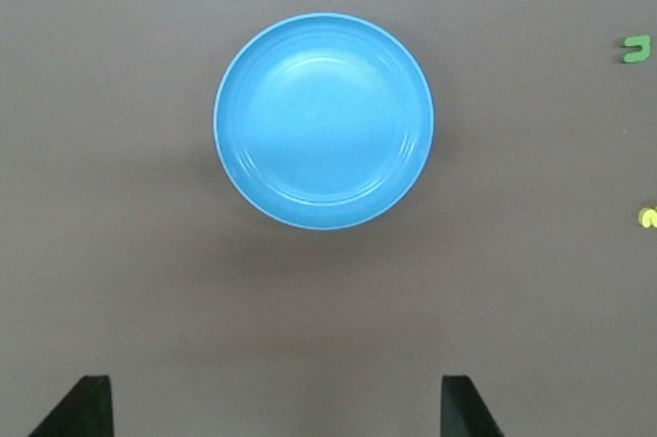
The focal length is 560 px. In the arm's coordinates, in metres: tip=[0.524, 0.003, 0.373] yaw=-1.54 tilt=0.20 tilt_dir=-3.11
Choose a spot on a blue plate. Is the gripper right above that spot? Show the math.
Blue plate: at (324, 120)
Where the gripper would land: (301, 130)
Offset right in the picture ≈ 0.021 m
Offset up in the picture ≈ 0.009 m
Picture right, in the arm's axes = (cos(yaw), sin(yaw)) = (cos(-1.54), sin(-1.54)) = (0.031, -1.000)
Picture up, in the arm's axes = (-sin(yaw), cos(yaw)) = (1.000, 0.031)
Move = offset right * picture right + offset up * picture up = 0.021 * (0.031, -1.000) + 0.009 * (1.000, 0.031) = (0.010, -0.021) m
Target = tip + move = (0.524, 0.003) + (0.010, -0.021) = (0.534, -0.018) m
Length of the move = sqrt(0.010^2 + (-0.021)^2) = 0.023 m
Lined up (within 0.02 m)? 0.023 >= 0.02, so no
